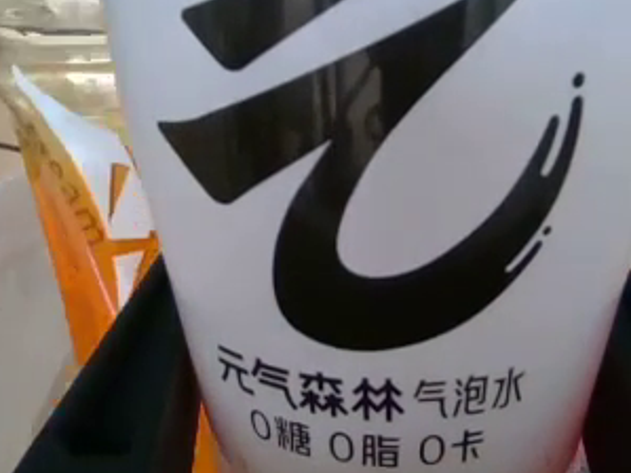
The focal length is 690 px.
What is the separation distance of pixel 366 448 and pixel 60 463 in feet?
0.118

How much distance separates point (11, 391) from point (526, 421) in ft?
0.577

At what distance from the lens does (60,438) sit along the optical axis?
0.082 meters

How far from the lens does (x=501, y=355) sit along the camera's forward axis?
0.079 m

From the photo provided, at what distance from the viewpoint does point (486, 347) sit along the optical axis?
0.077 metres

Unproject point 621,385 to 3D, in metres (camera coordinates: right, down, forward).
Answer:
(0.041, 0.020, 0.092)

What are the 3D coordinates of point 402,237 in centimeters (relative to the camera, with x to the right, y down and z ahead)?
(0.9, 0.0, 7.0)

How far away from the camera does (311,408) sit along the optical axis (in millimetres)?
84

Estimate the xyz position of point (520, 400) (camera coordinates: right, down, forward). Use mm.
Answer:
(25, 20, 84)

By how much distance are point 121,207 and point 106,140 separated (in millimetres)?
16

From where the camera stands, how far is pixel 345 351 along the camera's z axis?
0.258 ft

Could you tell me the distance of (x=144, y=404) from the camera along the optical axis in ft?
0.288

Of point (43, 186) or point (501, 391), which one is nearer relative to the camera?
point (501, 391)

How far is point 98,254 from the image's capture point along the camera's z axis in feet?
0.558

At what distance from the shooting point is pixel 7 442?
0.712 feet

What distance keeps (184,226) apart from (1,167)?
481mm

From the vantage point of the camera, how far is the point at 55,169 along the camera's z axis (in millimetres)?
164

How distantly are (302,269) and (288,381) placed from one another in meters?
0.017

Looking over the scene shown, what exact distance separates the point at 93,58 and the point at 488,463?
4.56 inches
